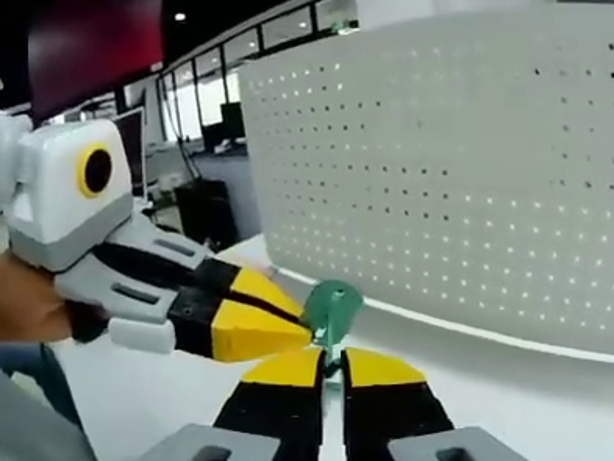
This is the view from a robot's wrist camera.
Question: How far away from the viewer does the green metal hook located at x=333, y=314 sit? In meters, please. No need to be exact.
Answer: Close to 0.15 m.

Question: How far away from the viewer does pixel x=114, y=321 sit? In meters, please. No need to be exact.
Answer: Close to 0.13 m.

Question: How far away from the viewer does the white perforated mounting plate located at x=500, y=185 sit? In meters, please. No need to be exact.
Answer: Close to 0.28 m.

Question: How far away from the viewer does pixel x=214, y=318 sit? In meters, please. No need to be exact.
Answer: Close to 0.14 m.

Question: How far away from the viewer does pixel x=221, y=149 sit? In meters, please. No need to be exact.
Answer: Close to 2.73 m.

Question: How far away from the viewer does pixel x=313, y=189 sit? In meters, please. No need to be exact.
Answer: Close to 0.47 m.

